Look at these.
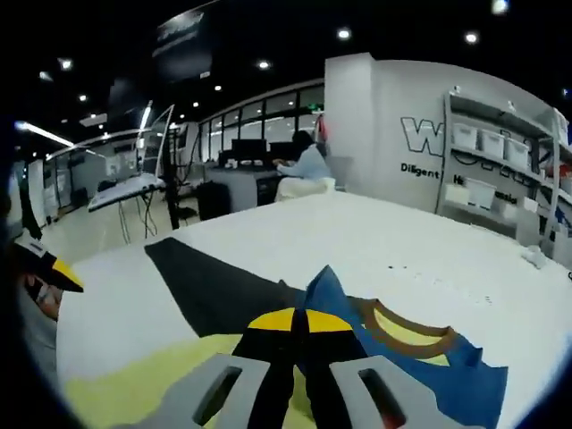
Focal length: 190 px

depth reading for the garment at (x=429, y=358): 0.13 metres
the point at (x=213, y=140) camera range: 5.33 metres
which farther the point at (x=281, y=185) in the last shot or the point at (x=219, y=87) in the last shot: the point at (x=219, y=87) in the last shot
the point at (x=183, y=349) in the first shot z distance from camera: 0.15 metres
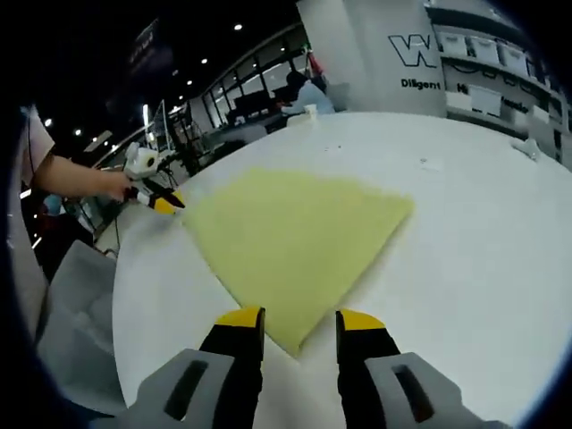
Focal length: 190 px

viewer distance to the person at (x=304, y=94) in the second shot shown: 1.73 metres
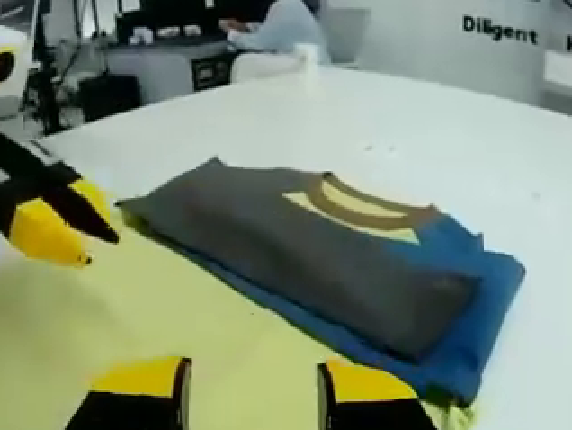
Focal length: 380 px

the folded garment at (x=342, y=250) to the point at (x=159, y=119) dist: 0.48 metres
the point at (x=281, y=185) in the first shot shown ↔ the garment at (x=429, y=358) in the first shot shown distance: 2.01 metres
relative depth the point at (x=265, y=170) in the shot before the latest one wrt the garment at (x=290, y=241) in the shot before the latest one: 0.21 metres
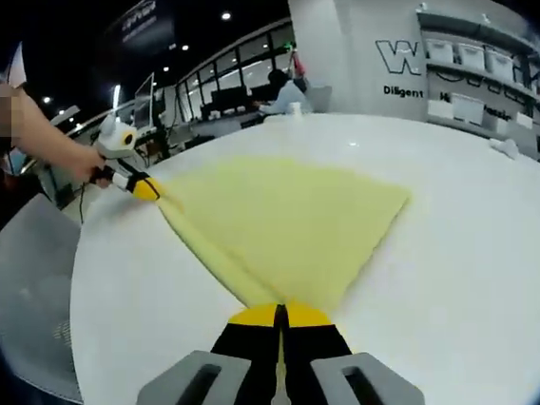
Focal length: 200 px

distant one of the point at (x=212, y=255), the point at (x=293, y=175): the point at (x=293, y=175)
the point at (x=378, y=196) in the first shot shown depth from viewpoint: 2.37 metres
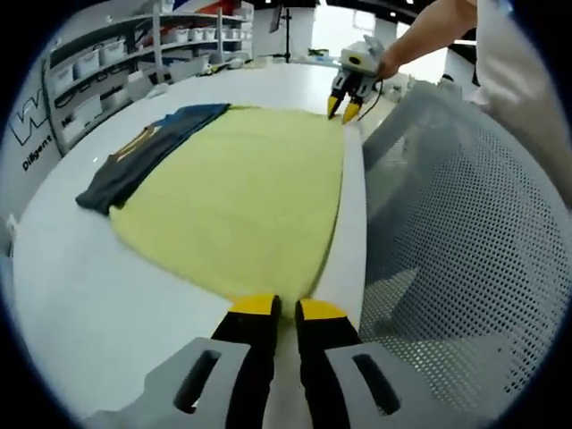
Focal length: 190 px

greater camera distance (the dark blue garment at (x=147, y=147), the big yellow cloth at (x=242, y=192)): the dark blue garment
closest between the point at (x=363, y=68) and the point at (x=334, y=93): the point at (x=363, y=68)
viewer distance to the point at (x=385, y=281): 0.13 metres
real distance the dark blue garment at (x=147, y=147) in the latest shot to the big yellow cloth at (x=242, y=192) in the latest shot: 0.23 metres
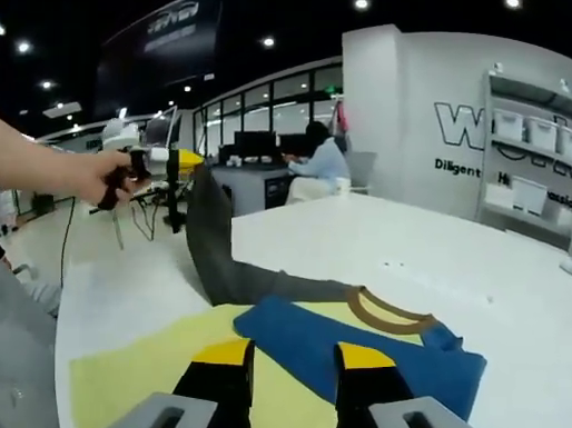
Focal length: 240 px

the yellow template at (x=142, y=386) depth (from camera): 0.17 metres
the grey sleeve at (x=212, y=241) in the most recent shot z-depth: 0.38 metres
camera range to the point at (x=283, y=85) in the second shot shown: 3.25 metres
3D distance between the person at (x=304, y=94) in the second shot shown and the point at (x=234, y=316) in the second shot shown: 2.21 metres
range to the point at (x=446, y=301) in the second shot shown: 0.11 metres
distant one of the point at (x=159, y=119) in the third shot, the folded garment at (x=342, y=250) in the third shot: the point at (x=159, y=119) in the third shot
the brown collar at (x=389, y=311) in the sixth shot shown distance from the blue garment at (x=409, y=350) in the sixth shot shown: 0.08 metres
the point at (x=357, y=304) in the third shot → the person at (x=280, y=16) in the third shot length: 2.09 metres
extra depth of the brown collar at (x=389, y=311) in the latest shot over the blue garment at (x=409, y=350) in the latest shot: 0.08 metres
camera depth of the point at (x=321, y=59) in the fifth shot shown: 2.64 metres
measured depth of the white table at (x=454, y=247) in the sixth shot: 0.51 metres
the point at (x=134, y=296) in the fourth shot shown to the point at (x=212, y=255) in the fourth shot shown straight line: 0.09 metres
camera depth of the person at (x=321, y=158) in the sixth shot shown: 2.11 metres
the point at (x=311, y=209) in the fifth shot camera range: 0.18 metres
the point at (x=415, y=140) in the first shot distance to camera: 1.87 metres
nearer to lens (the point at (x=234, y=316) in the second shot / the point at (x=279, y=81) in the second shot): the point at (x=234, y=316) in the second shot
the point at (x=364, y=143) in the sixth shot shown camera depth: 2.46 metres
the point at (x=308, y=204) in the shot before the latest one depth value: 0.19 metres
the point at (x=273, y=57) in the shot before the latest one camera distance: 1.47 metres
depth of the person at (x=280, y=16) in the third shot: 1.96 metres
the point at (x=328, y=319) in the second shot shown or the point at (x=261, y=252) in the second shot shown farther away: the point at (x=261, y=252) in the second shot shown
